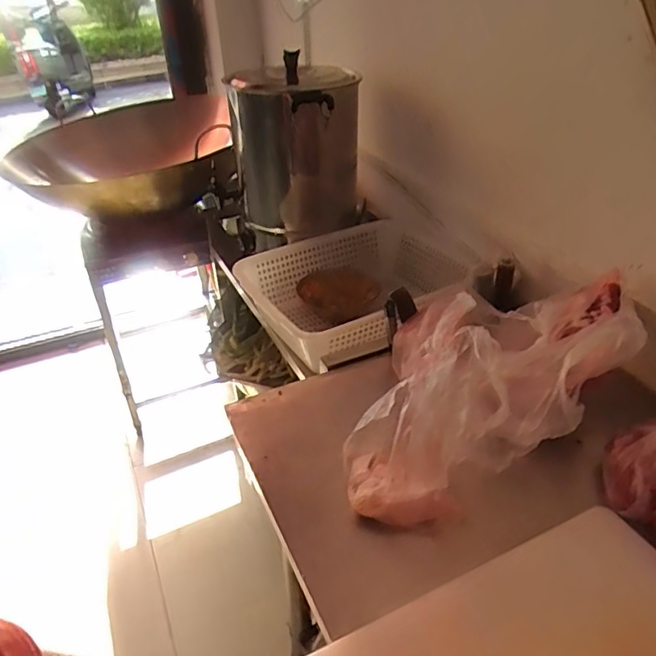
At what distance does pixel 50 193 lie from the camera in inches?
59.77

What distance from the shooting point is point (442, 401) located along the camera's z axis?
0.606 m

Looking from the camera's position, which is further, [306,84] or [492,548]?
[306,84]

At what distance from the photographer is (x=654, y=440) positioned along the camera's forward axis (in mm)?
649

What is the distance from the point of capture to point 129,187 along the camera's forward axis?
1435 mm

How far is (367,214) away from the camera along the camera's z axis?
1428 millimetres

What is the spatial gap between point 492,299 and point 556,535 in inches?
18.19

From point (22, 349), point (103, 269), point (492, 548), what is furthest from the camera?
point (22, 349)

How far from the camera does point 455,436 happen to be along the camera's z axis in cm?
56.8

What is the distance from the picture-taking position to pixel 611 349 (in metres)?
0.627

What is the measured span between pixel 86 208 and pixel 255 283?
658 millimetres

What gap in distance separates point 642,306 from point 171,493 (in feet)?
4.288

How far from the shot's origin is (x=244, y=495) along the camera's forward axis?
1.564m

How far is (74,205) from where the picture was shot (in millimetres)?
1530

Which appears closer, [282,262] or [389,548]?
[389,548]

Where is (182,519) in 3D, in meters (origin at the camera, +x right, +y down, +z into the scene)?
(-0.426, 0.563, 1.601)

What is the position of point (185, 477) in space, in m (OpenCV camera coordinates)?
(-0.412, 0.432, 1.578)

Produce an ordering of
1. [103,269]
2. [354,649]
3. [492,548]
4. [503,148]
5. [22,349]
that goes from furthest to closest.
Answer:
[22,349] → [103,269] → [503,148] → [492,548] → [354,649]

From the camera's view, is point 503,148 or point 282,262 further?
point 282,262

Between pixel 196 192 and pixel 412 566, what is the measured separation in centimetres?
115.0

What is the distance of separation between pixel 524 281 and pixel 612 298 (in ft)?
0.918

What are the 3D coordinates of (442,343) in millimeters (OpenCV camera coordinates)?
(115, 15, 545)

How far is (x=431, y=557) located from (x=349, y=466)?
0.469ft
